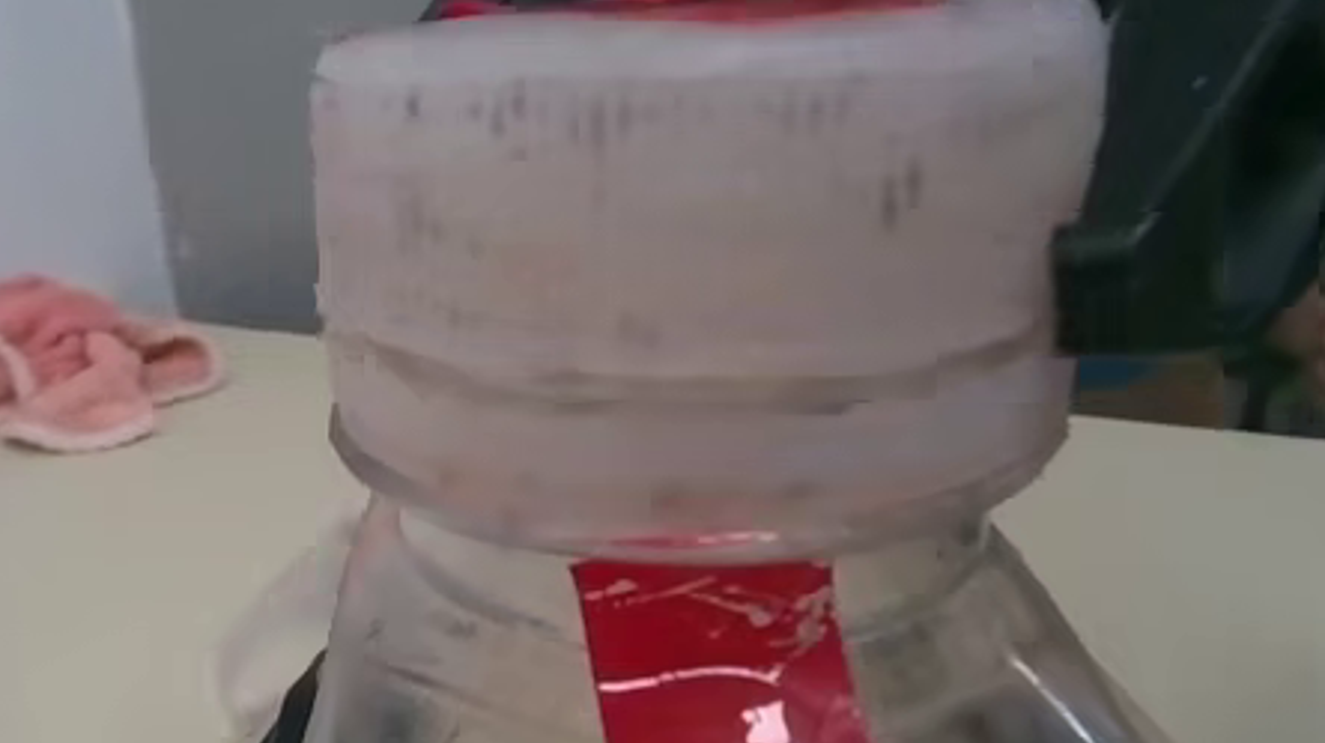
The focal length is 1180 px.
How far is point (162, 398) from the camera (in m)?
0.659
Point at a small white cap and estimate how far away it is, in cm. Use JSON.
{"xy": [678, 276], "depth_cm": 5.4}
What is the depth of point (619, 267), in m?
0.055
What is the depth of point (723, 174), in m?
0.053
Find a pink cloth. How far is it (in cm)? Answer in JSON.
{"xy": [40, 365], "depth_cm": 63.0}
